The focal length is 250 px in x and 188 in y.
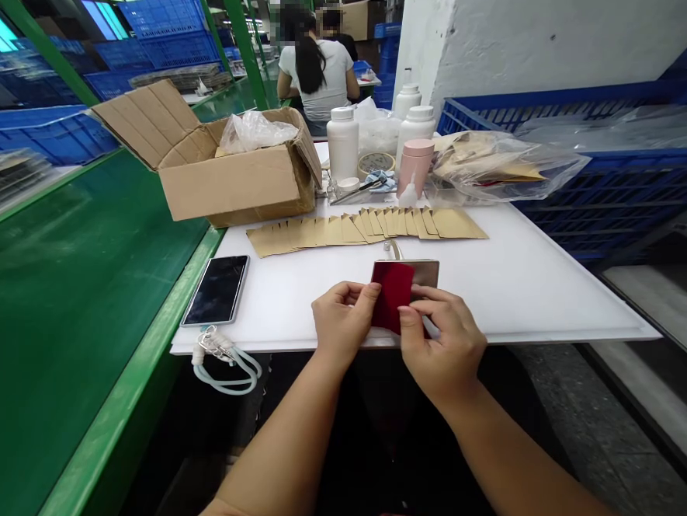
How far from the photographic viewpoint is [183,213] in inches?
15.00

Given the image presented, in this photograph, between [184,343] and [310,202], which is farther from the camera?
[310,202]

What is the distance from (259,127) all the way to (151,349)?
1.846 feet

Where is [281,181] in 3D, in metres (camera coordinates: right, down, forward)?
(-0.095, -0.155, 0.378)

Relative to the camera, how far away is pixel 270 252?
434 mm

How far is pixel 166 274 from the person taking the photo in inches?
16.73

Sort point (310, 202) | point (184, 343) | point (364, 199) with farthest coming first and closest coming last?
point (364, 199), point (310, 202), point (184, 343)

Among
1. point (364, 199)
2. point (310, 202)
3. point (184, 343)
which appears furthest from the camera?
point (364, 199)

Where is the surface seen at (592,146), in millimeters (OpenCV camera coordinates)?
(602, -358, 665)

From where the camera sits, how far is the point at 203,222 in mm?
542

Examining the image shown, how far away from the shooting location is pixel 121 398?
0.271 metres

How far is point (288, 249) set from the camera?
0.438 m

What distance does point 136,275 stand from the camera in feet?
1.407

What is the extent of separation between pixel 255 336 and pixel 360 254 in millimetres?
235

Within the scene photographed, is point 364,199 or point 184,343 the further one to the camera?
point 364,199

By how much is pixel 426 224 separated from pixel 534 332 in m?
0.271

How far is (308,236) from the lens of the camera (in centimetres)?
46.6

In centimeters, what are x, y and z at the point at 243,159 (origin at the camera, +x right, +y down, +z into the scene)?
(-15.1, -19.7, 37.1)

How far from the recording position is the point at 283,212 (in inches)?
19.29

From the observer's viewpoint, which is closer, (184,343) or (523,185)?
(184,343)

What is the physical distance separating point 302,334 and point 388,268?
163 mm

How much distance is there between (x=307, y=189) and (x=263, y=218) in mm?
119

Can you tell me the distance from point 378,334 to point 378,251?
0.612ft
